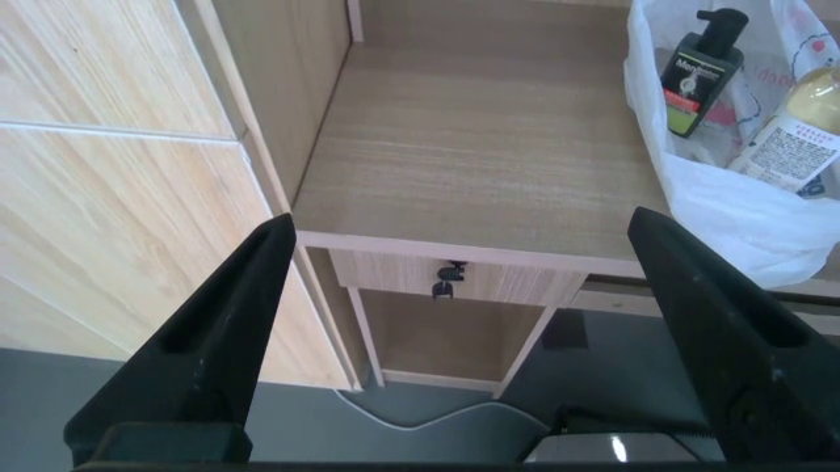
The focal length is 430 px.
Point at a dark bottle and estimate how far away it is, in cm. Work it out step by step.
Pixel: (704, 63)
Opposite edges: (675, 53), (726, 83)
Apparent span = √((726 - 675)² + (83 - 53)²) = 59 px
Physical span ≈ 5.8 cm
Distance from the camera = focal length × physical span / apparent span = 430 × 5.8 / 59 = 42.3 cm
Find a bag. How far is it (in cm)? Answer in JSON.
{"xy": [771, 228], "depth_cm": 35.3}
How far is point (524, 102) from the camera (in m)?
0.529
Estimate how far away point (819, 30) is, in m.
0.437
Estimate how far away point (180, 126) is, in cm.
32.2
